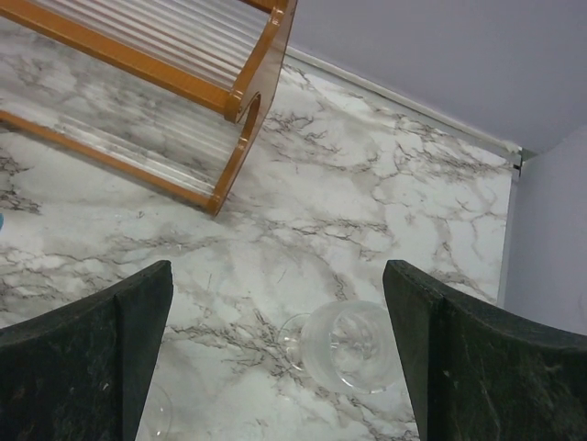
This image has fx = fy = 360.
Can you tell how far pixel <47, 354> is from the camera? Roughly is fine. The camera is 3 in from pixel <47, 354>.
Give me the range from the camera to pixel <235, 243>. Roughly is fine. About 17 in from the camera.
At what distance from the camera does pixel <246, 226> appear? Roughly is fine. Maybe 17 in.
